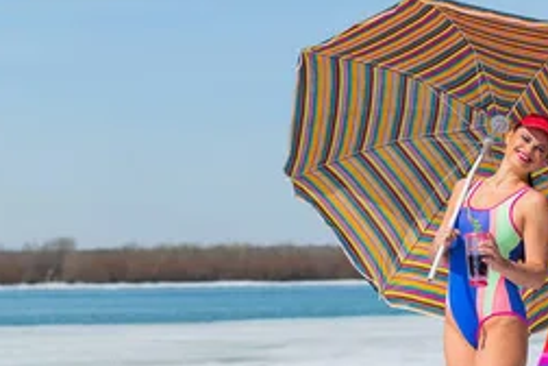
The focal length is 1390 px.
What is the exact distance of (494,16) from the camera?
18.4 ft

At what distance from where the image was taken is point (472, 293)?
5.66 metres

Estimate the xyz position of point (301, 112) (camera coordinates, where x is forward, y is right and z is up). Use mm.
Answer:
(6109, 119, 307)

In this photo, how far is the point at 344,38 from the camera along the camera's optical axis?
19.5 feet

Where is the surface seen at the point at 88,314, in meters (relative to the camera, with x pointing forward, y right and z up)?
(34.86, -4.65, -3.29)

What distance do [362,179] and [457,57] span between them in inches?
27.1

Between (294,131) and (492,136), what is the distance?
86cm

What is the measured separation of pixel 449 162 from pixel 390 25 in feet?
2.29

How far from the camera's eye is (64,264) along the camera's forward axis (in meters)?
76.6

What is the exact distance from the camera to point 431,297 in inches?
239

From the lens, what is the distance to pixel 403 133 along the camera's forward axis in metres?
6.17

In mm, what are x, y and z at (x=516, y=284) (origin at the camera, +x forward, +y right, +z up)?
(5576, 975, -406)

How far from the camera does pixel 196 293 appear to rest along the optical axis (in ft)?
199

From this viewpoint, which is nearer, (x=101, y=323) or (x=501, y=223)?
(x=501, y=223)

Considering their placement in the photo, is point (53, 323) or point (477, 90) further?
point (53, 323)

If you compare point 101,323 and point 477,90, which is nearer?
point 477,90

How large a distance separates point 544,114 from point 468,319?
98cm

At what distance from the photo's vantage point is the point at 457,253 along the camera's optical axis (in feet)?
18.6

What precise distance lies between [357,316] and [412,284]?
2523cm

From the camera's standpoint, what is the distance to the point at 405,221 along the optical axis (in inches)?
246

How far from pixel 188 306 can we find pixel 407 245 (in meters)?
36.0
